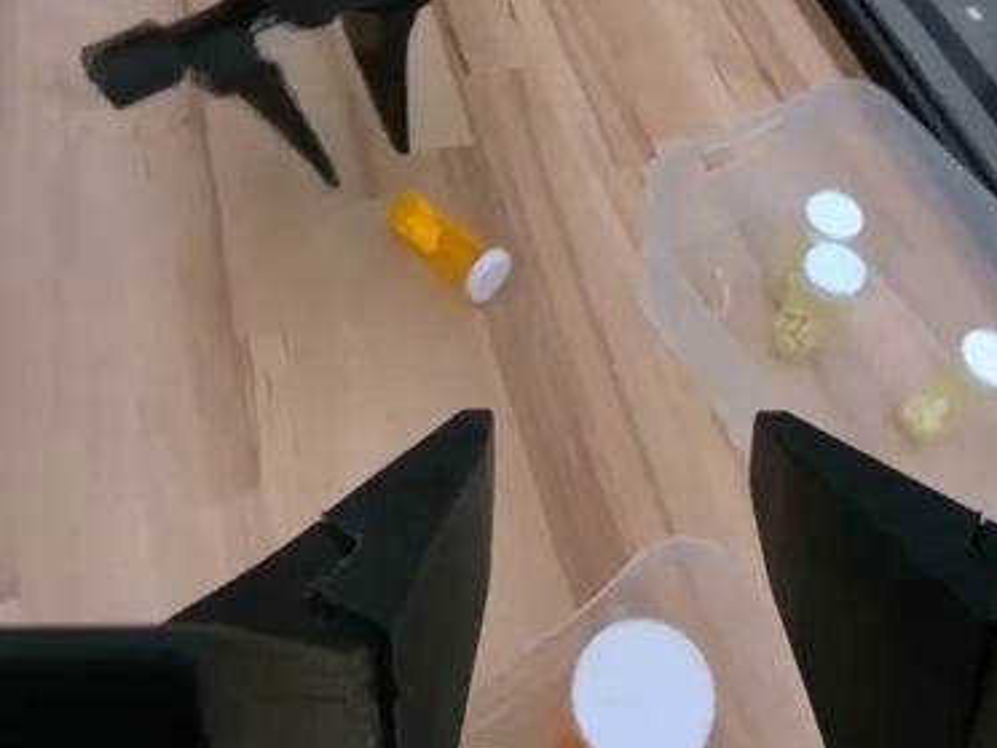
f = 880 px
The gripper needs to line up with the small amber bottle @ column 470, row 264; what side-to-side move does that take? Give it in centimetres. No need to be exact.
5 centimetres left or so.

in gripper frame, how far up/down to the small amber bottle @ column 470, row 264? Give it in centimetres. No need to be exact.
Move 8 centimetres down.

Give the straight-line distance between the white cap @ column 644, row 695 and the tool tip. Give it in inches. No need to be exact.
It's 7 inches.

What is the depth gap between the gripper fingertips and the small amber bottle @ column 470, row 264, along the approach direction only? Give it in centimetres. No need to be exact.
Approx. 30 centimetres.

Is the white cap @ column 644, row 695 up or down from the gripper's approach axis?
It's down in the gripper's frame.

